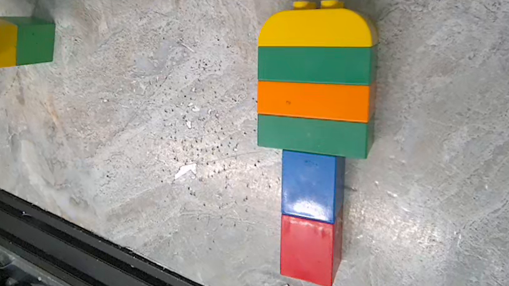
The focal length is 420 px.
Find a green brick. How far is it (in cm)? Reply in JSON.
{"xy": [303, 135], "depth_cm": 24.6}
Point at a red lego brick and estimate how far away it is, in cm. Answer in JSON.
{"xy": [311, 241], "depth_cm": 25.5}
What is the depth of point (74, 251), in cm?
39.6
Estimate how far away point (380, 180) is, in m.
0.260
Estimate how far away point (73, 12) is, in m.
0.355
